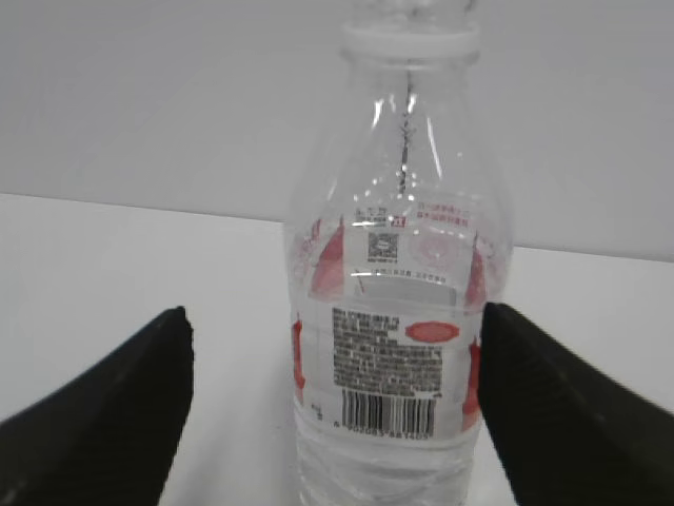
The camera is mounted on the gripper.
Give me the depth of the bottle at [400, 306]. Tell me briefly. 5.4 in.
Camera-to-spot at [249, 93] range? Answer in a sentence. I'd say 16.2 in.
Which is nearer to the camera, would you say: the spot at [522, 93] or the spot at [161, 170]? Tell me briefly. Going with the spot at [522, 93].
